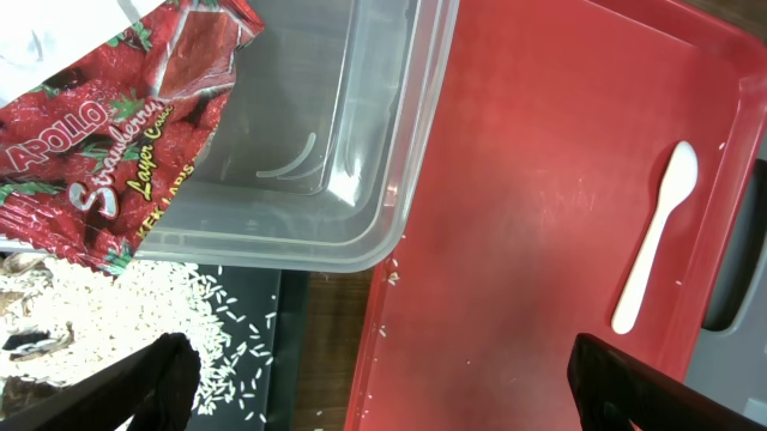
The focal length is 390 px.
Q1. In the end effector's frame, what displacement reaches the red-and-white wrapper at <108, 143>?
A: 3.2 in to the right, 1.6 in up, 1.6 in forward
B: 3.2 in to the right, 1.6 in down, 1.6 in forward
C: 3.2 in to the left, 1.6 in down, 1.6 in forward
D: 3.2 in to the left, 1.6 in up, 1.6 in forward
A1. D

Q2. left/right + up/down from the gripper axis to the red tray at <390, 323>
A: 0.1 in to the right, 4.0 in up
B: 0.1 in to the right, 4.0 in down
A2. B

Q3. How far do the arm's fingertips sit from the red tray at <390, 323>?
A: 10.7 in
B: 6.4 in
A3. B

